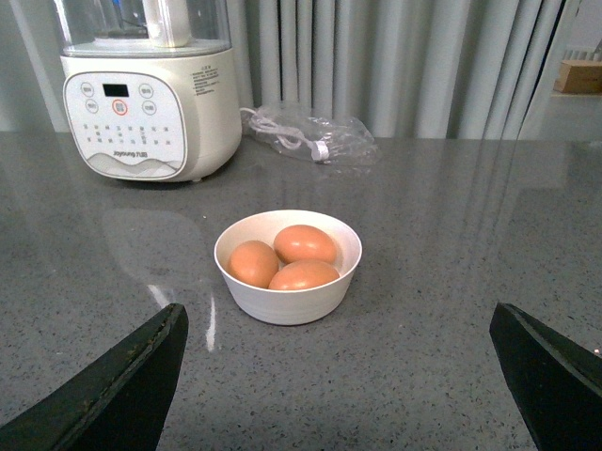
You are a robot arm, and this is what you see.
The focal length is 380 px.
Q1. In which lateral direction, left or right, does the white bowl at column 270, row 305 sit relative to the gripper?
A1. left

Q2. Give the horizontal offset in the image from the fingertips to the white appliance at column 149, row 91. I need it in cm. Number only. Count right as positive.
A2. -18.3

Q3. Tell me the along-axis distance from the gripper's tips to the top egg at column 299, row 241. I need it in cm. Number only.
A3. 19.8

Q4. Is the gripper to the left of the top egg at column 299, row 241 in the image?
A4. No

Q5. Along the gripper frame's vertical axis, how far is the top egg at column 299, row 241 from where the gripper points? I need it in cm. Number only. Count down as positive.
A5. 10.0

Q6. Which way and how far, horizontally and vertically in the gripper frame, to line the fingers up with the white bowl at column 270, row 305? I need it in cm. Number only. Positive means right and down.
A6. [-3.1, 11.0]

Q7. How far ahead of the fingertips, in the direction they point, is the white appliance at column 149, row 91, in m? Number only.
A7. 0.369

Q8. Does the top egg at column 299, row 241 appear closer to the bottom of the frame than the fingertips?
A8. No

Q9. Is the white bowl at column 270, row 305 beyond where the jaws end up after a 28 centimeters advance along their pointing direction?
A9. No

